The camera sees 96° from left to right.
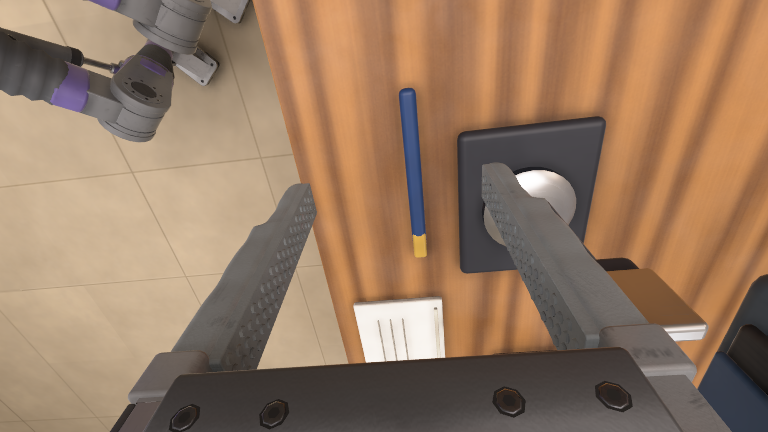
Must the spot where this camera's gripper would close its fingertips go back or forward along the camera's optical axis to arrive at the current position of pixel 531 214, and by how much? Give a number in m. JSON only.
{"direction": "back", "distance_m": 0.051}

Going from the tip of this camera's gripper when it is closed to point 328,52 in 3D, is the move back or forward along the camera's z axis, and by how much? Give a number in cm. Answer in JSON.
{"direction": "forward", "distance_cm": 10.3}

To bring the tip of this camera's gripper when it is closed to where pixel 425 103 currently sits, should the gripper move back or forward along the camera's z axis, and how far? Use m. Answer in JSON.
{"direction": "forward", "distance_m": 0.120}

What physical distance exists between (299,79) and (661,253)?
0.388 meters

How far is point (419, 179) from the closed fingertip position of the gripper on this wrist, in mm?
147

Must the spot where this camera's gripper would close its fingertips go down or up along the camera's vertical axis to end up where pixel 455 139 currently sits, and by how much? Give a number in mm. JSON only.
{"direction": "up", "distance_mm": 54}

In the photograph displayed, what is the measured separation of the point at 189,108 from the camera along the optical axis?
1.065m

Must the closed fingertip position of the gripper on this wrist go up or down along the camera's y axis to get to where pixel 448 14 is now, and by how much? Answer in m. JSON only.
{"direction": "up", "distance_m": 0.135}

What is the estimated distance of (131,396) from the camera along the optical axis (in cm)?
7.2

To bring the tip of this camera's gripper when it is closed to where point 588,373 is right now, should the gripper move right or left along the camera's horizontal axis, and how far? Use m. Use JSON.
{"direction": "right", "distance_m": 0.027}

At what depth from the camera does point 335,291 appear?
392 mm

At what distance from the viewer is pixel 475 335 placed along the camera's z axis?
1.381 feet

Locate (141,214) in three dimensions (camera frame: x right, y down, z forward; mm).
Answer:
(-875, -5, 1258)

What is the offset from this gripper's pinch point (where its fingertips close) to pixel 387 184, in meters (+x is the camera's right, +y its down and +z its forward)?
(-0.003, -0.017, 0.157)

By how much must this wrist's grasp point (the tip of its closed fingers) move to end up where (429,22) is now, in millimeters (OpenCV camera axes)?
(28, -131, 91)

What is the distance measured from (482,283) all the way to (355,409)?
1.139 ft

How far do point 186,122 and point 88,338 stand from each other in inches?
48.69

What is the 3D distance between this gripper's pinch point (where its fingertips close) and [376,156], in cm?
15.0

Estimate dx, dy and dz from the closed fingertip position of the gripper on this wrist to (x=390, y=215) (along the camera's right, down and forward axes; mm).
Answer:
(1, 12, 174)

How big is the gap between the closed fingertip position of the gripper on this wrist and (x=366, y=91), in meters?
0.148
